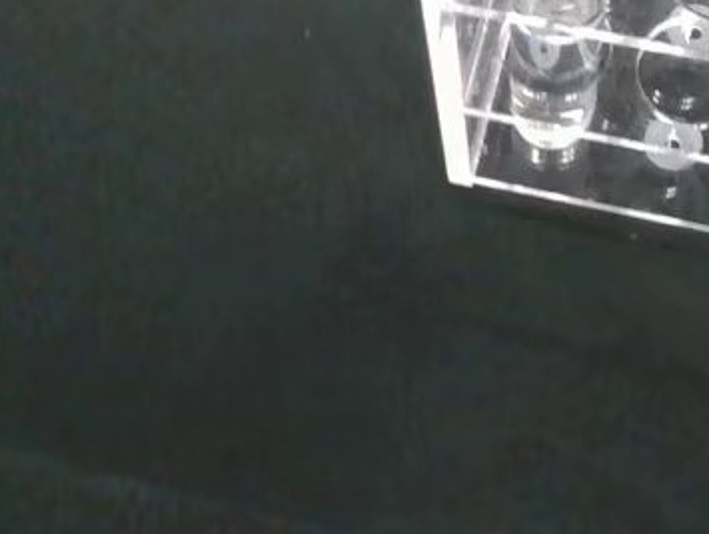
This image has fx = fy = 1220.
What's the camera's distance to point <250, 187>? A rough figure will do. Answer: 0.25 m
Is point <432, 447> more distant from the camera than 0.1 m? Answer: Yes
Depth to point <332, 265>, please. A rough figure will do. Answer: 0.24 m
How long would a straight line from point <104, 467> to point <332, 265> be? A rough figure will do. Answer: 0.06 m
